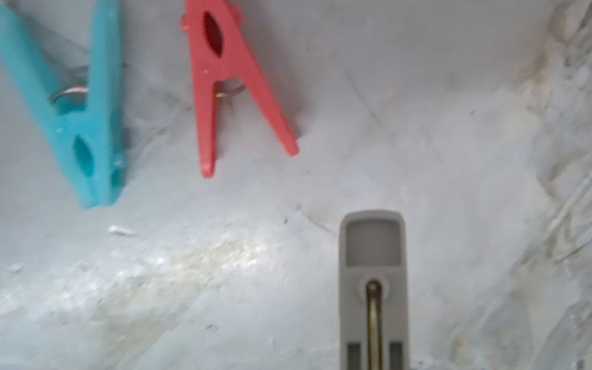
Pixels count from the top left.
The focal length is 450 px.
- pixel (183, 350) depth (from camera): 180 millimetres
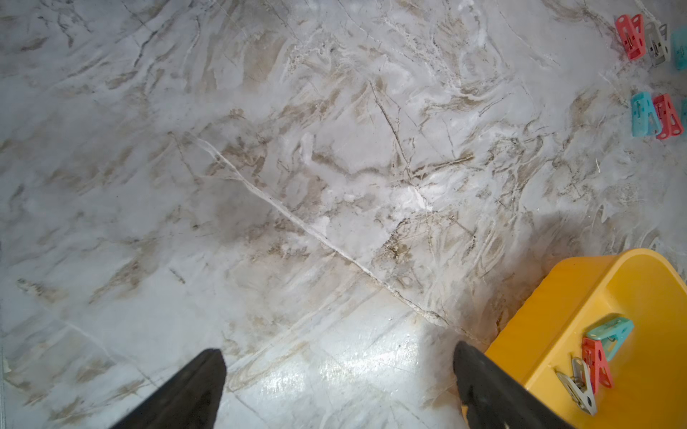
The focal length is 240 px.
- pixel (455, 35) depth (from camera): 277 millimetres
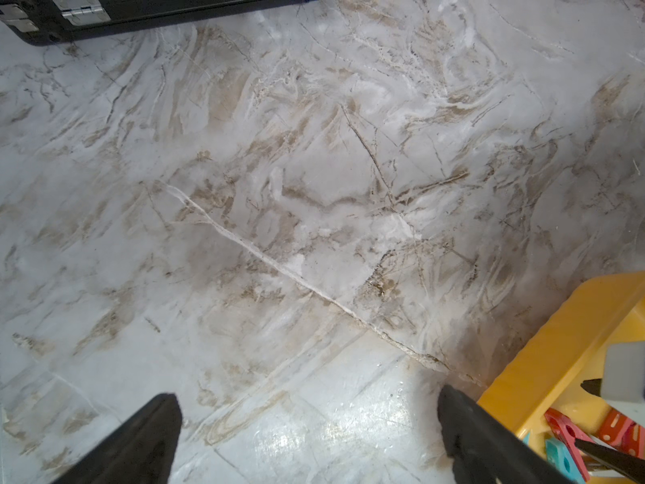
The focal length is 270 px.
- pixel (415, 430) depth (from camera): 235 millimetres
